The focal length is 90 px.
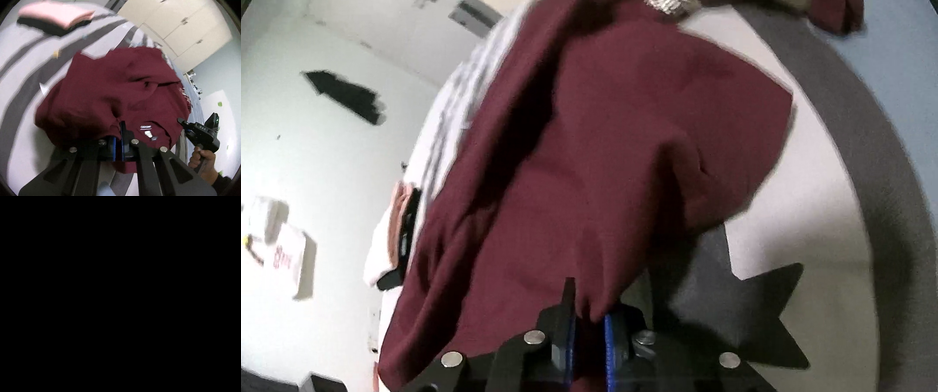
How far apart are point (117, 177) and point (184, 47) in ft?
5.358

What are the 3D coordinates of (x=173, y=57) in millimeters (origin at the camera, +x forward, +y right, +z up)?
(1192, 893, 667)

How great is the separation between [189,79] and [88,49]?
165.9cm

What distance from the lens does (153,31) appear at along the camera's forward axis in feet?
3.290

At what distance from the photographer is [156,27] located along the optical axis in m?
0.940

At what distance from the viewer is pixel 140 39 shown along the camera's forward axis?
526mm

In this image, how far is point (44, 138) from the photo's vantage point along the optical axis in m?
0.092

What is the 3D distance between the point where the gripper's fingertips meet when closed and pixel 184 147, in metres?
0.358

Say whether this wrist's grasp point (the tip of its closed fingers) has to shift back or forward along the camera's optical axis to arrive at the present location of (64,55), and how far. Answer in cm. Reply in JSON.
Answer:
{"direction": "forward", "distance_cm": 4.3}

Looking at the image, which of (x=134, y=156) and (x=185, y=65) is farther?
(x=185, y=65)

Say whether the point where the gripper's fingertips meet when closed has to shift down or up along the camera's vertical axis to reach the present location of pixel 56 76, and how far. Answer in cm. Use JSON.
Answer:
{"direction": "up", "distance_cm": 7.8}

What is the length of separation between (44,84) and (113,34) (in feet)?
1.178

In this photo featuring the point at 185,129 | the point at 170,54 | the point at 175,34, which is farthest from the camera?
the point at 170,54

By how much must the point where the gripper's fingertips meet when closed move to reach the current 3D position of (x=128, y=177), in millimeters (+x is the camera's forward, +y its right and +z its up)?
(1, 20, -119)

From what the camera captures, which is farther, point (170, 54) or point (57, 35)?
point (170, 54)

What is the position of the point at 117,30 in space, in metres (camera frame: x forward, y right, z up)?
(0.403, -0.004, 0.368)

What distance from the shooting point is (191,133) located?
0.213 m

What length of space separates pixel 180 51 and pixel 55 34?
61.88 inches

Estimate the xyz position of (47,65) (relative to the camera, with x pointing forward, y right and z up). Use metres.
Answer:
(0.142, -0.145, 0.068)

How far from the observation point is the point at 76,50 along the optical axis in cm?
19.9

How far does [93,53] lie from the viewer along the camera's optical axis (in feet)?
0.742

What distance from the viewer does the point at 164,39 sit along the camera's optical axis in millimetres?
1035

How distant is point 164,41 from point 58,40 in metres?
1.406

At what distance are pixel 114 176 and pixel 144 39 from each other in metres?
0.803

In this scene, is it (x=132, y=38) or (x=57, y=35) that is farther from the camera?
(x=132, y=38)

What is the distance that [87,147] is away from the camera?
0.069m

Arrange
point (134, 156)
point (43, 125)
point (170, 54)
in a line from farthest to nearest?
point (170, 54) > point (43, 125) > point (134, 156)
